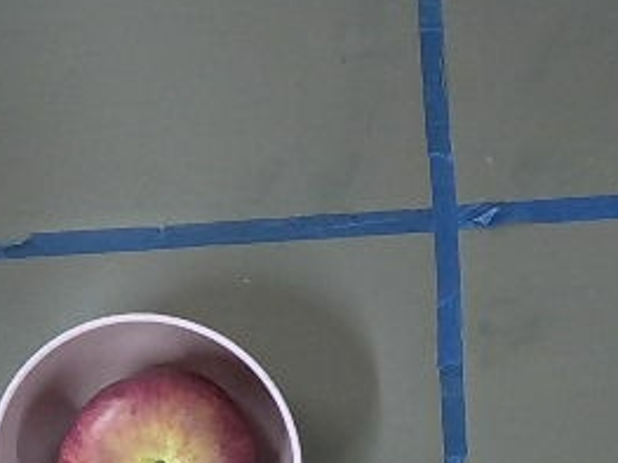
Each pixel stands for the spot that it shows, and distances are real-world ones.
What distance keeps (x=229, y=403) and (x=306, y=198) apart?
93 mm

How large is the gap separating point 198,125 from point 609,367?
0.650 feet

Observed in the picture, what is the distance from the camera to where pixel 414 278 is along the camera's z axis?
0.454m

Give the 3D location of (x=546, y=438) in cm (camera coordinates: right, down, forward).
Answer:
(10.0, 8.7, 45.0)

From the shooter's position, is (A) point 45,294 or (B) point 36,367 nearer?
(B) point 36,367

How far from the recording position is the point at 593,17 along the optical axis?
445 millimetres

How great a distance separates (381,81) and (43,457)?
20.4 cm

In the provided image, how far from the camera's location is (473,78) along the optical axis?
45.0cm

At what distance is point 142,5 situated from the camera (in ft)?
1.515

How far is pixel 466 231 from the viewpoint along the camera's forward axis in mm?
451

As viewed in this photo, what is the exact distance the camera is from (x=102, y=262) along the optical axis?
1.532 ft

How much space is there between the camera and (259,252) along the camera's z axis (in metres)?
0.460

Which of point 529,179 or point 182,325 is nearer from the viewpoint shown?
point 182,325

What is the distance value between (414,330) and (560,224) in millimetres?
75

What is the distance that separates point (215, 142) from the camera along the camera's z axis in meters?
0.461

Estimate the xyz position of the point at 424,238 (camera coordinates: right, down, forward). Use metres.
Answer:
(0.048, 0.003, 0.453)

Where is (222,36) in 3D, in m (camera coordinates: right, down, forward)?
(-0.035, -0.079, 0.459)

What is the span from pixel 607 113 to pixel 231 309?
0.574ft

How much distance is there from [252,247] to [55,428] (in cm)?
10.9

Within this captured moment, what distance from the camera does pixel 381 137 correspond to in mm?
454

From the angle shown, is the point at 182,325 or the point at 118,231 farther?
the point at 118,231
